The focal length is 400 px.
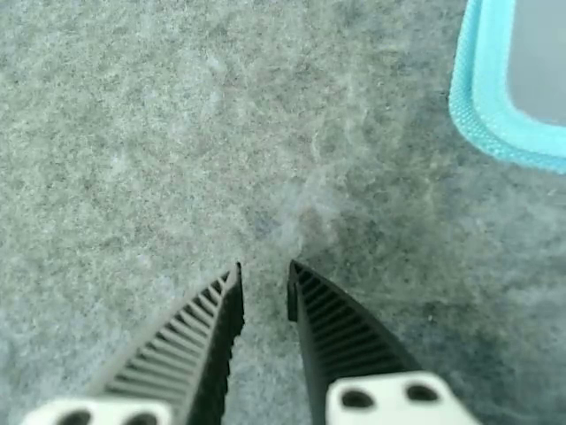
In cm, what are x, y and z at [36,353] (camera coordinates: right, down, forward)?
(-9.5, 5.4, 15.5)

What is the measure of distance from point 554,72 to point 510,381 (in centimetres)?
10.8

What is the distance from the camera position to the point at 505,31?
13.8 centimetres

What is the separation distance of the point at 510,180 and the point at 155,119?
5.50 inches

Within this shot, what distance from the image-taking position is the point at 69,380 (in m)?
0.151

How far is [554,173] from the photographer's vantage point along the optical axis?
137 mm

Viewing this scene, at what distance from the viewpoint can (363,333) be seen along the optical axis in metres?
0.092

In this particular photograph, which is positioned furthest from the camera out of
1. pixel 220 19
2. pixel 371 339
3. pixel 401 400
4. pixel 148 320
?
pixel 220 19

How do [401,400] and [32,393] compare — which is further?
[32,393]

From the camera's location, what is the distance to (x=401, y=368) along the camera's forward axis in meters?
0.081

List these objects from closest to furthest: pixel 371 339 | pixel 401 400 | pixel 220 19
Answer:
1. pixel 401 400
2. pixel 371 339
3. pixel 220 19

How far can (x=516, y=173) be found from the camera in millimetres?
139

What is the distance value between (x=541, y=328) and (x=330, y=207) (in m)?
0.079

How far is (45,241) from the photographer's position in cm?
16.6

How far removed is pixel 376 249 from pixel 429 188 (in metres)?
0.029

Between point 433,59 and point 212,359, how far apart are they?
133mm

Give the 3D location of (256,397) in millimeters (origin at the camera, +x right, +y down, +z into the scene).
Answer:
(-8, 63, 139)

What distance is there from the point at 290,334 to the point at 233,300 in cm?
3.6

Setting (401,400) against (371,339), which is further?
(371,339)

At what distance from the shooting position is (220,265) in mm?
150

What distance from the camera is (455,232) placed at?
5.46 inches

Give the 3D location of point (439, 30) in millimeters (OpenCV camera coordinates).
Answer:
(61, -71, 154)

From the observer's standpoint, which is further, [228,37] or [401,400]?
[228,37]
